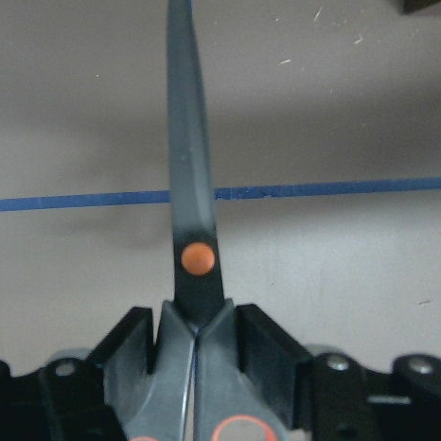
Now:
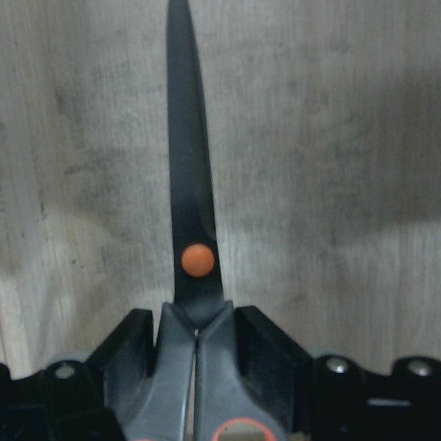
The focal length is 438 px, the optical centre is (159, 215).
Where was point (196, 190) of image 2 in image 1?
moved
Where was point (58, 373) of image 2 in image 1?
on the gripper
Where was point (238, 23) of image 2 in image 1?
out of view
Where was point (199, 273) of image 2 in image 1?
moved
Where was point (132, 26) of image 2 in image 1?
out of view
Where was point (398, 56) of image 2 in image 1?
out of view
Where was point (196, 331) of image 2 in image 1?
moved
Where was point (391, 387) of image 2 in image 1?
on the gripper
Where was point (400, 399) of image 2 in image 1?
on the gripper
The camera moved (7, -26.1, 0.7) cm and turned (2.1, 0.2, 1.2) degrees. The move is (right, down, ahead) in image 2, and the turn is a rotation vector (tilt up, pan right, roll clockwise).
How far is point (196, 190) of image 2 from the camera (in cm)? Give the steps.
In image 1: it moved, so can't triangulate
Depth: about 13.6 cm
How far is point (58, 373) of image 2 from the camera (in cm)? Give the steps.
In image 1: it moves with the camera, so can't triangulate
Depth: about 10.0 cm
